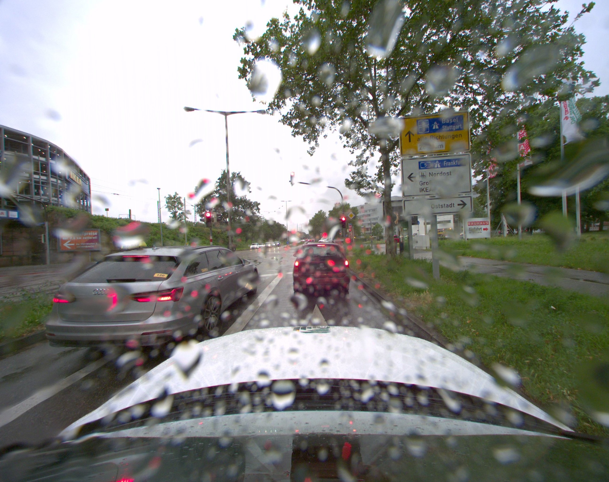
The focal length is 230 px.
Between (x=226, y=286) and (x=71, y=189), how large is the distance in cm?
9404

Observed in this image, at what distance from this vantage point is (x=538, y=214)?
34987 mm

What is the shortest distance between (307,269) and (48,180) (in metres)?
83.6

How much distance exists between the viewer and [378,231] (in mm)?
7075

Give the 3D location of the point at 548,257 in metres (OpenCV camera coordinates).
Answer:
(10.66, 0.78, 10.11)

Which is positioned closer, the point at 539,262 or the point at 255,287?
the point at 255,287

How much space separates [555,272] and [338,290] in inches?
301

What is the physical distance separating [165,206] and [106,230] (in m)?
16.8

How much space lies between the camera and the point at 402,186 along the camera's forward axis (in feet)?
22.4

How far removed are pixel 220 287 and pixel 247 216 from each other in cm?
6326

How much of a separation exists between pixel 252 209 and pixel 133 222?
95.5 ft

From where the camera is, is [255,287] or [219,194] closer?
[255,287]

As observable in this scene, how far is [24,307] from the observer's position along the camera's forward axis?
4415mm

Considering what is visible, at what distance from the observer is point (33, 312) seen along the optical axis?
4.33 m

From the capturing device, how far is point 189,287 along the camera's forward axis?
322 centimetres

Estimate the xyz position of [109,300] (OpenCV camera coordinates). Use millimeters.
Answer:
(-2454, 735, 2803)

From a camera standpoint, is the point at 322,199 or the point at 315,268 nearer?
the point at 315,268

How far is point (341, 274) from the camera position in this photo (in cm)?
620

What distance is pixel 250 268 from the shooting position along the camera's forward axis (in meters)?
6.15

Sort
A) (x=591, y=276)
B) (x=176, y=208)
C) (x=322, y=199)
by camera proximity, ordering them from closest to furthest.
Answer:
(x=591, y=276), (x=322, y=199), (x=176, y=208)

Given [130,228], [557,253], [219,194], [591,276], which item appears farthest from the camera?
[219,194]

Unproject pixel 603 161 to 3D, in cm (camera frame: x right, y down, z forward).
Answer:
(3749, -981, 2900)

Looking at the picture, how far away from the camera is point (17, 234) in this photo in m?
26.6
